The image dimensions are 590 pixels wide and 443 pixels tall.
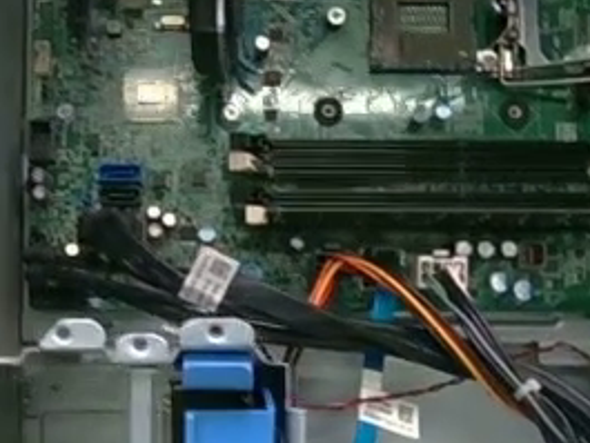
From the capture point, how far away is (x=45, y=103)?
0.35m

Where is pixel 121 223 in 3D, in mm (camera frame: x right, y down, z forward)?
(-59, 1, 300)

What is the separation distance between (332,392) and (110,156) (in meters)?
0.13

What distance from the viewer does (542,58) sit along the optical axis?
1.197ft

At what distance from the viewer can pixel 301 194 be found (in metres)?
0.35

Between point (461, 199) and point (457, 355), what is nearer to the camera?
point (457, 355)

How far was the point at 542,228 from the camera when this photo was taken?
1.185ft

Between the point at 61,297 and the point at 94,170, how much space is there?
0.173 feet

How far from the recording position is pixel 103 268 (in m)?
0.30

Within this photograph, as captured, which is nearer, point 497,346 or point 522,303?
point 497,346

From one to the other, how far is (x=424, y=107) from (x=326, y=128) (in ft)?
0.13

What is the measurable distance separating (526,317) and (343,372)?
0.311 ft

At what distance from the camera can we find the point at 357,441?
0.29 m

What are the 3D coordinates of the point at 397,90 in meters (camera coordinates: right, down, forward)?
(0.040, -0.052, 0.368)

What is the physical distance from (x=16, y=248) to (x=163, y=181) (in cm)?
6.3

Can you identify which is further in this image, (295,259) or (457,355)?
(295,259)

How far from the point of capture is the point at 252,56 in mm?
365

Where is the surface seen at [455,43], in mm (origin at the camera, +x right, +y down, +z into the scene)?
(63, -70, 370)

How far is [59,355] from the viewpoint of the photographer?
20.5 centimetres

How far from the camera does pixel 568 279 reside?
1.185 ft

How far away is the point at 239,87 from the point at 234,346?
6.99 inches
